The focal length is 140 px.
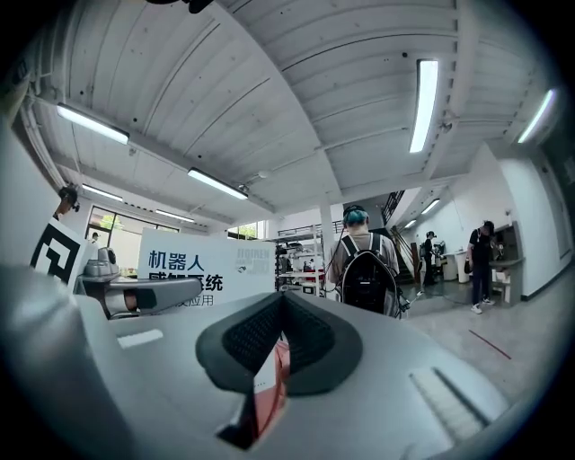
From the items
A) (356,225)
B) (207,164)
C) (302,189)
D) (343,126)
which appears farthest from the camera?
(302,189)

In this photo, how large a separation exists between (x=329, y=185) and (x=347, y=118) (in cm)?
153.2

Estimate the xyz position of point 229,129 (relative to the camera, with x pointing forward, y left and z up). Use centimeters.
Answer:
(144.5, 70.6, 122.1)

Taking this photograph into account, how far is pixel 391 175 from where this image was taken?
7.464ft

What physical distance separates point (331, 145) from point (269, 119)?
0.82 m

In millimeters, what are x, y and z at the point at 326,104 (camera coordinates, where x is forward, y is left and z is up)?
(1164, -455, 1332)

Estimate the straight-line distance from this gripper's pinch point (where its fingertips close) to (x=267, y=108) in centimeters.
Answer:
176.4

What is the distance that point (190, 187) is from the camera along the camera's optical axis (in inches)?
101.27

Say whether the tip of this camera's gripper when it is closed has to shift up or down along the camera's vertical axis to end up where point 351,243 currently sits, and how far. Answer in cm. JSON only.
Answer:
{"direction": "down", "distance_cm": 5.9}

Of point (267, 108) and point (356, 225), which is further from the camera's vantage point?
point (267, 108)

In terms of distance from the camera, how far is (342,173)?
7.761ft

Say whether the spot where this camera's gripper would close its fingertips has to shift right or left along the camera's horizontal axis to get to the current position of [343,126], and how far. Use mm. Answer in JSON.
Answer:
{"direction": "right", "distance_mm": 747}

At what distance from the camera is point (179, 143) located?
1483mm

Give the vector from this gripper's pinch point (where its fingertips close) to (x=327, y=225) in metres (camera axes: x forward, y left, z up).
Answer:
(2.798, -0.937, 0.049)

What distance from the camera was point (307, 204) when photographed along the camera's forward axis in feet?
10.90

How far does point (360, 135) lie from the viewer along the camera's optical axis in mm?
1502

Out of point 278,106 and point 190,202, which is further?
point 190,202

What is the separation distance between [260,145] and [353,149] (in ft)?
4.52

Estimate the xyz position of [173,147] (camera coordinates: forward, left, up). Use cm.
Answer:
(152.7, 166.9, 117.1)

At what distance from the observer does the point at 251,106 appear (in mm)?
1180

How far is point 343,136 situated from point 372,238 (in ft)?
5.04

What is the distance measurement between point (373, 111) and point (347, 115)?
1.077ft

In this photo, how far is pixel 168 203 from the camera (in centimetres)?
293.9

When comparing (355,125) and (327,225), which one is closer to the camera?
(355,125)

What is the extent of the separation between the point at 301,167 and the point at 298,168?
5.1 centimetres

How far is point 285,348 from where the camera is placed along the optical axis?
47.8 centimetres

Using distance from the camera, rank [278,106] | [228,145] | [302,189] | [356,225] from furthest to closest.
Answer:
1. [302,189]
2. [228,145]
3. [278,106]
4. [356,225]
